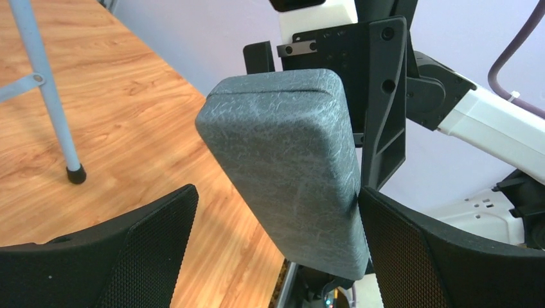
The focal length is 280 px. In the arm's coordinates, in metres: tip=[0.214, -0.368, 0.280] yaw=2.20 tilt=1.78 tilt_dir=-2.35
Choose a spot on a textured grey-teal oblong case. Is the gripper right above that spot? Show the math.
Textured grey-teal oblong case: pixel (273, 121)
Going straight down, the gripper lands at: (276, 191)
Gap right in the image: about -0.030 m
Gap up in the image: about -0.017 m (as if seen from straight overhead; perspective puts the point's pixel above the landing spot)
Image right, in the arm's axes = (cos(yaw), sin(yaw)) = (cos(2.20), sin(2.20)) = (-0.589, 0.808)
Image up, in the arm's axes = (-sin(yaw), cos(yaw)) = (-0.808, -0.589)
Move = gap right * image right + gap up * image up = -0.030 * (-0.589, 0.808) + (-0.017) * (-0.808, -0.589) = (0.031, -0.014) m
Goal = tip + move = (0.214, -0.368) + (0.031, -0.014) = (0.245, -0.382) m
Distance to move = sqrt(0.031^2 + (-0.014)^2) = 0.034 m
Lined up (within 0.02 m)? 0.034 >= 0.02, so no
